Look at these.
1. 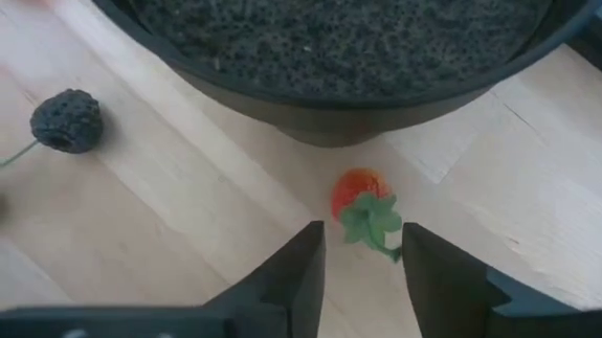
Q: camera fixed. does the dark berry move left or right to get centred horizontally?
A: Right.
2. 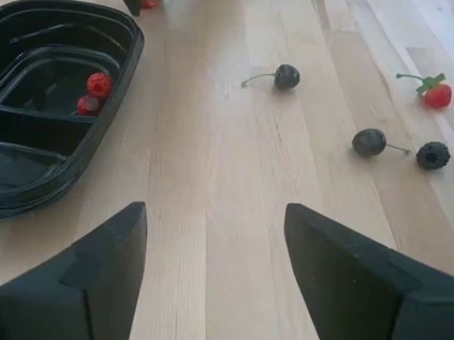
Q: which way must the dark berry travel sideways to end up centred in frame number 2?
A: Left.
